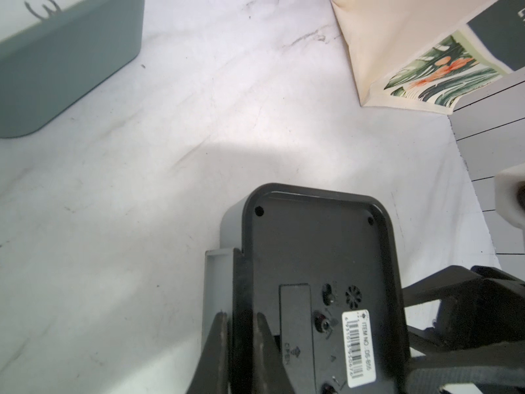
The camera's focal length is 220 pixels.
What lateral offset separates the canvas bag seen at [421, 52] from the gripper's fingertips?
6.8 inches to the right

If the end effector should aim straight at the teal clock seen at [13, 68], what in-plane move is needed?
3.0 inches to the left; 3.6 inches up

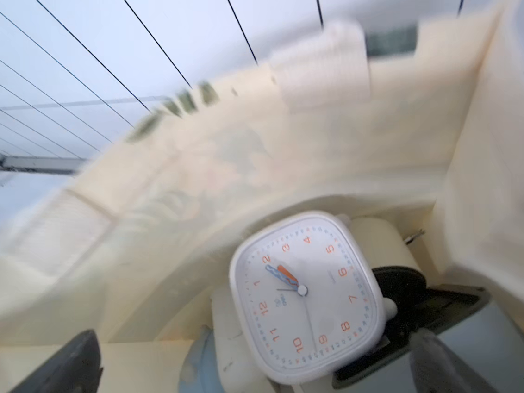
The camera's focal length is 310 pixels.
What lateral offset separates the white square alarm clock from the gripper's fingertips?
1.2 inches to the right

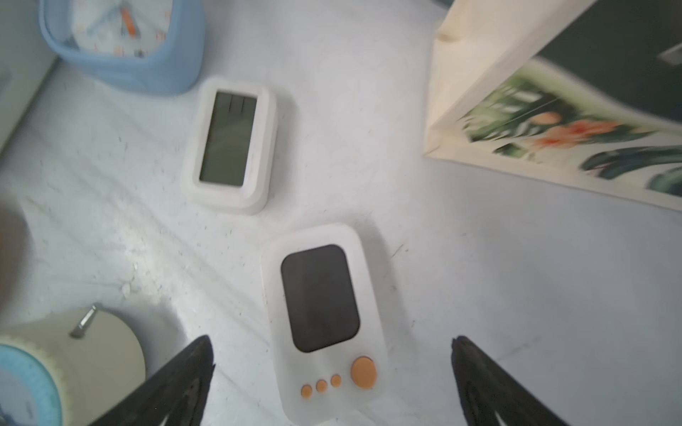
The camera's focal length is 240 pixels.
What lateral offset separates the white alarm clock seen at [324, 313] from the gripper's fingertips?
0.2 inches to the left

